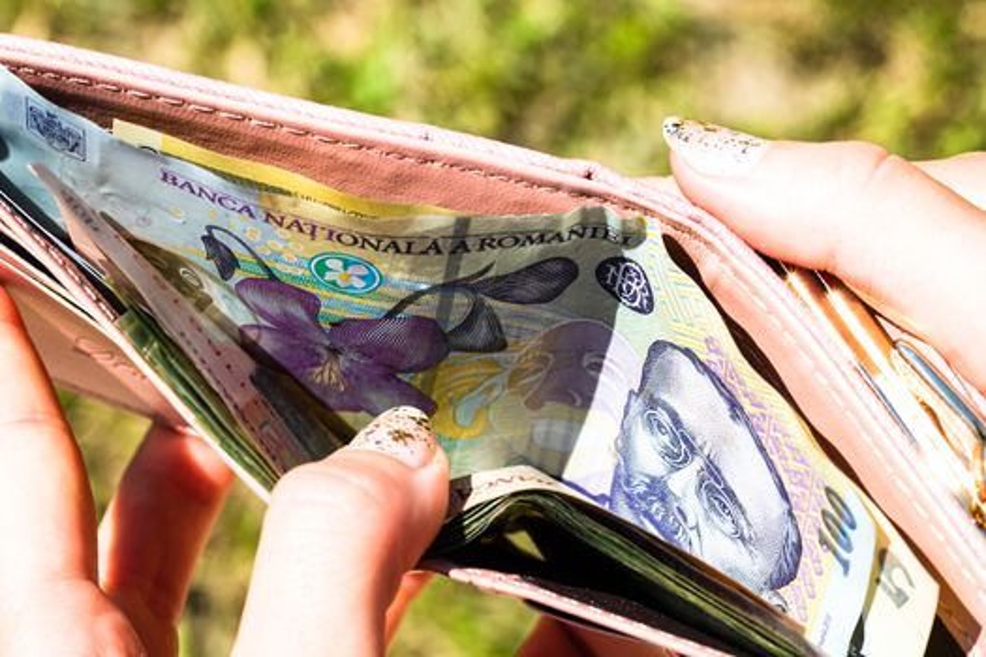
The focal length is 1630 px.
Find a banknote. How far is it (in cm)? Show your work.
Position in the image: (263, 175)
Opposite edges: (113, 130), (444, 213)
Size in the image = √((444 − 113)² + (213 − 130)²) = 341 px
Actual size ≈ 5.2 cm
Distance = focal length × actual size / size in the image = 1630 × 5.2 / 341 = 24.9 cm
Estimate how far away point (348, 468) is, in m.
0.242
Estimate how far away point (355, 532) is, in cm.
23.6
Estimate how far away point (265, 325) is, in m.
0.277
